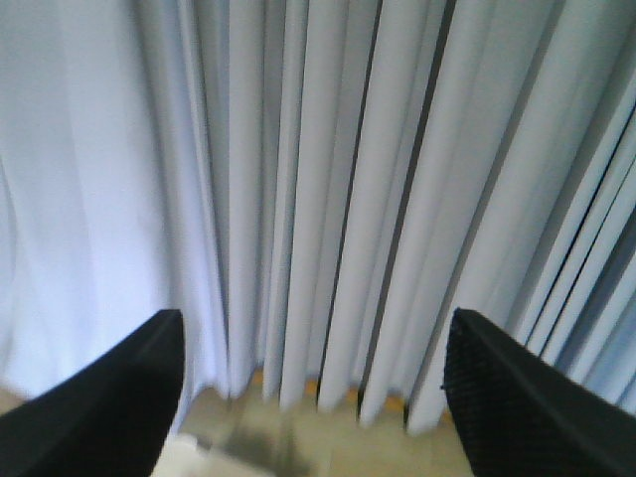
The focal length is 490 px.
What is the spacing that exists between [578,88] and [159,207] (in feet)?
2.478

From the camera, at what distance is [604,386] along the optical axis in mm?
1075

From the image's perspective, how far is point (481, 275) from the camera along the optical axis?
100.2 cm

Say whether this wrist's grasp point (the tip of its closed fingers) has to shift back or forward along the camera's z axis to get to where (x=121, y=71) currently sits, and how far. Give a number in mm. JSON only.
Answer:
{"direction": "forward", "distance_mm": 673}

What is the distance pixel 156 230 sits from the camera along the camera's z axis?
94.6cm

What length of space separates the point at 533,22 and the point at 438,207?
35.1 cm

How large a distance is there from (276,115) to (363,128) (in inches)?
6.25

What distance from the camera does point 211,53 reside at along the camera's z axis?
0.856 meters

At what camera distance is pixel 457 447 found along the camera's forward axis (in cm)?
124.2

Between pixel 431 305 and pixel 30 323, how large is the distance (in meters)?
0.847

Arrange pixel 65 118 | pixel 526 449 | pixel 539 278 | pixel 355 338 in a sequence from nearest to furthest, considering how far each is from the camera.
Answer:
pixel 526 449, pixel 65 118, pixel 539 278, pixel 355 338

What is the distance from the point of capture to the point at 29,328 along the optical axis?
1025 millimetres

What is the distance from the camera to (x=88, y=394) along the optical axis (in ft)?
0.260

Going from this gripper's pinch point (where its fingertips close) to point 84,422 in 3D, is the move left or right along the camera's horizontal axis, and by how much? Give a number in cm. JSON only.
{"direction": "left", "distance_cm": 3.4}

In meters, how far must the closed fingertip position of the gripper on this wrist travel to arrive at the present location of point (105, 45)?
0.800

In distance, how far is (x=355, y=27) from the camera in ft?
2.677

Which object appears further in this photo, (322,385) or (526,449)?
(322,385)

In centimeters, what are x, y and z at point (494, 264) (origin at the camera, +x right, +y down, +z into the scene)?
(34.4, 8.2, 99.1)

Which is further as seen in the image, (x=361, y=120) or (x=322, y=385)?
(x=322, y=385)

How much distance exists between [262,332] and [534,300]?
24.45 inches

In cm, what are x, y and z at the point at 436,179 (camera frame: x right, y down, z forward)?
(21.2, -8.2, 91.4)

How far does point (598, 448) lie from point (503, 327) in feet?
3.777

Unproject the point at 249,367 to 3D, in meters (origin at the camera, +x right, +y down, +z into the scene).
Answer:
(-0.187, 0.377, 1.299)

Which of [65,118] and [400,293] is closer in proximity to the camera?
[65,118]

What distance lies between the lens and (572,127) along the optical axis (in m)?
0.844

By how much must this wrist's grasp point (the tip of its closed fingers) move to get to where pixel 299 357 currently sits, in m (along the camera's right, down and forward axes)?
(-0.053, 0.293, 1.077)

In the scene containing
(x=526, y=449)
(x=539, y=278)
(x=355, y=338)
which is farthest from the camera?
(x=355, y=338)
